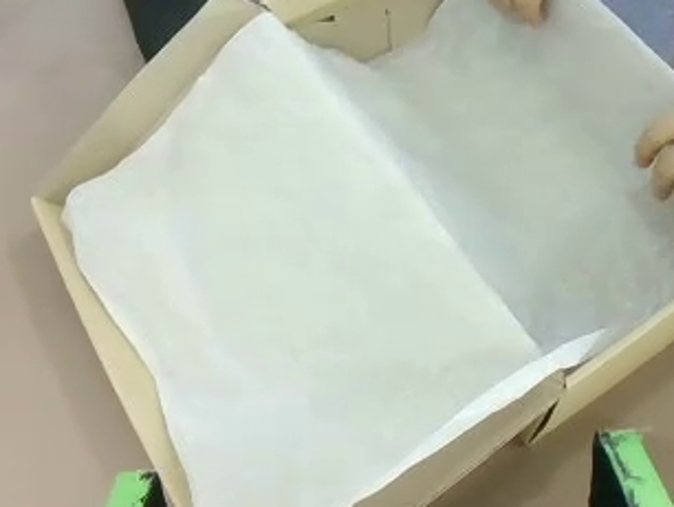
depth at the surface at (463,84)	22.2 inches
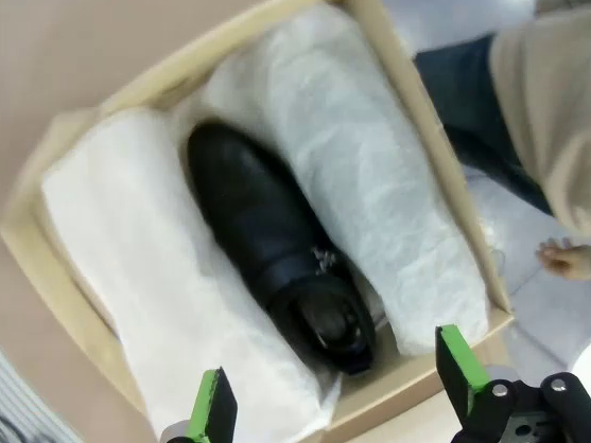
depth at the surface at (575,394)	2.9 inches
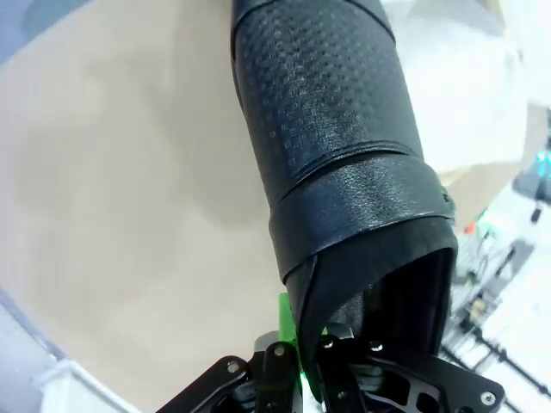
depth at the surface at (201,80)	11.9 inches
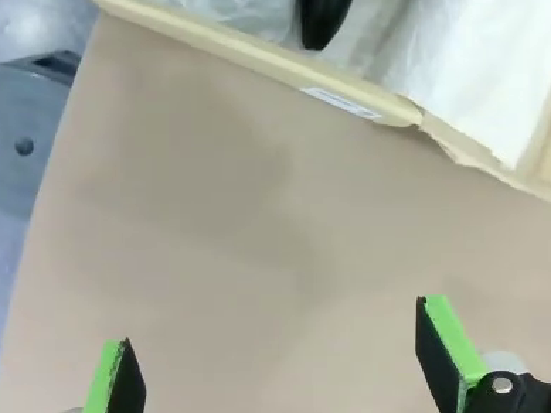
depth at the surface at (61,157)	15.2 inches
